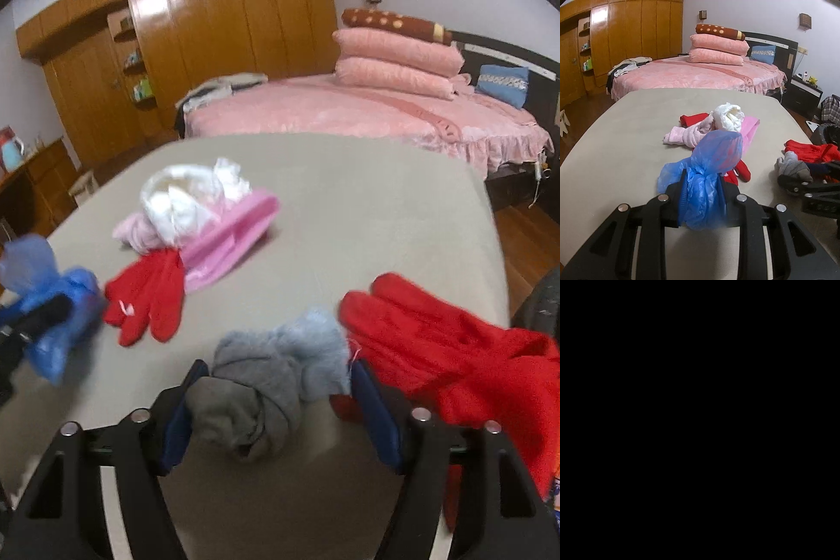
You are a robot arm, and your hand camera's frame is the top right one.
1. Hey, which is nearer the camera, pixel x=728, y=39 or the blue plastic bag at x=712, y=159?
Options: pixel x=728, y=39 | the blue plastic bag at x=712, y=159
the blue plastic bag at x=712, y=159
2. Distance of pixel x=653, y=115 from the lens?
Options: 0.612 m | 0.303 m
0.303 m
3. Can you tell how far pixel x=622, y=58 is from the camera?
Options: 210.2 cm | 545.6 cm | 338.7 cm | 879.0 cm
210.2 cm
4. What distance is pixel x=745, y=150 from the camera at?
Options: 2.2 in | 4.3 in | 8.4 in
8.4 in
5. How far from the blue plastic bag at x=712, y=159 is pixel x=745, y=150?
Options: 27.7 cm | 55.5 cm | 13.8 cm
13.8 cm
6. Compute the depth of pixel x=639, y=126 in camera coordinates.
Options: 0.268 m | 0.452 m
0.268 m
